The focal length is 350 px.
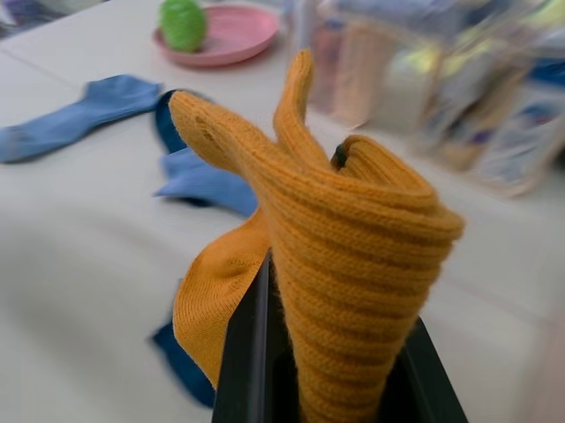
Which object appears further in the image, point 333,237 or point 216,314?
point 216,314

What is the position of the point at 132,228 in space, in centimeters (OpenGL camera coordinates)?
(-13.0, -1.3, -30.6)

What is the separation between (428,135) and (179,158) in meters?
0.25

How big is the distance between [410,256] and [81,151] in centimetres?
41.4

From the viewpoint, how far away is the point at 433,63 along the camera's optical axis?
29.7 centimetres

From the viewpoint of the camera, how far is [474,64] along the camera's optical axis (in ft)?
0.89

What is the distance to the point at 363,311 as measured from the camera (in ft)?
0.17

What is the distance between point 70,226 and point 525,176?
1.345 ft

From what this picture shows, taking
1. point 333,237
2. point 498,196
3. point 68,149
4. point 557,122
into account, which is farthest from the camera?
point 68,149

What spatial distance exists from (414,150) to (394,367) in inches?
13.30

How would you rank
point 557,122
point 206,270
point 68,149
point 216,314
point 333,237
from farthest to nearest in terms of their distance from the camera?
point 68,149 → point 557,122 → point 206,270 → point 216,314 → point 333,237

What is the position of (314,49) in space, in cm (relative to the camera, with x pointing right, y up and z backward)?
(3.8, 18.0, -37.5)

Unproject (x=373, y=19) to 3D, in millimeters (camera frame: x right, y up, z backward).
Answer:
(78, 161, -281)

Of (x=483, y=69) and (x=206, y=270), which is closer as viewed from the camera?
(x=206, y=270)

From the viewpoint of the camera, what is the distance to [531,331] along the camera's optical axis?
0.24 meters

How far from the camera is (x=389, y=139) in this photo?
1.258 ft

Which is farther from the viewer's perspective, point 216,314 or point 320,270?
point 216,314

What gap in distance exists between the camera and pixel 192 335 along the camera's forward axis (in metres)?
0.10

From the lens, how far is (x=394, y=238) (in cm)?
5.1

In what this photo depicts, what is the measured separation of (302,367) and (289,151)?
0.120 feet

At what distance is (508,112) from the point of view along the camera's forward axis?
0.28 m

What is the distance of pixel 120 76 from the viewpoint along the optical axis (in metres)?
0.47

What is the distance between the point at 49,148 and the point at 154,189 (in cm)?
15.1
